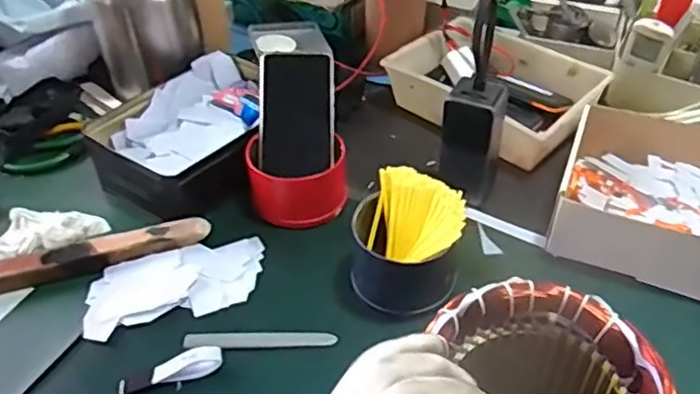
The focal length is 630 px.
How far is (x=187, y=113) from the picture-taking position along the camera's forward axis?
0.774 m

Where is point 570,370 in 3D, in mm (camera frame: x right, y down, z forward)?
(138, 108, 377)

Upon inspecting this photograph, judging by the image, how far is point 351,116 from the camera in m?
0.868

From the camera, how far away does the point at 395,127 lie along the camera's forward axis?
0.818m

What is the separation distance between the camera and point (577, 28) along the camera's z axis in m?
0.901

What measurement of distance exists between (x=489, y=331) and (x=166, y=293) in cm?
33.5

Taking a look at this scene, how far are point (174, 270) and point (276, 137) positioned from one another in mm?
178

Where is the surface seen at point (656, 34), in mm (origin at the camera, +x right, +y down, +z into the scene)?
(350, -186, 708)

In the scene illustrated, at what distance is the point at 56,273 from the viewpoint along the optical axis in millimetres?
620

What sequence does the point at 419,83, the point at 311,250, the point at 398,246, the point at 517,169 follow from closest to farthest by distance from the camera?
the point at 398,246 → the point at 311,250 → the point at 517,169 → the point at 419,83

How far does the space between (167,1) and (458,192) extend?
0.431 meters

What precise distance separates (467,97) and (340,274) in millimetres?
217

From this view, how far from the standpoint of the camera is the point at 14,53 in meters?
0.836

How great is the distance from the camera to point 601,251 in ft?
1.980

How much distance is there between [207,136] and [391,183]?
24.7cm

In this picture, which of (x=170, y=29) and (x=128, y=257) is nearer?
(x=128, y=257)

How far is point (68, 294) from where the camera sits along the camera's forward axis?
610 millimetres

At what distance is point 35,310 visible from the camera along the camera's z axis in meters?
0.599

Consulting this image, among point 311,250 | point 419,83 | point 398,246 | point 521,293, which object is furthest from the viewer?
point 419,83

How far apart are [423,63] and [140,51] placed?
0.355 m

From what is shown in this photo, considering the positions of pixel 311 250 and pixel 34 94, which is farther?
pixel 34 94

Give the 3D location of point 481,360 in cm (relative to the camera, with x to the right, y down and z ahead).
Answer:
(8.4, 10.4, 39.0)

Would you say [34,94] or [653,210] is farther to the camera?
[34,94]
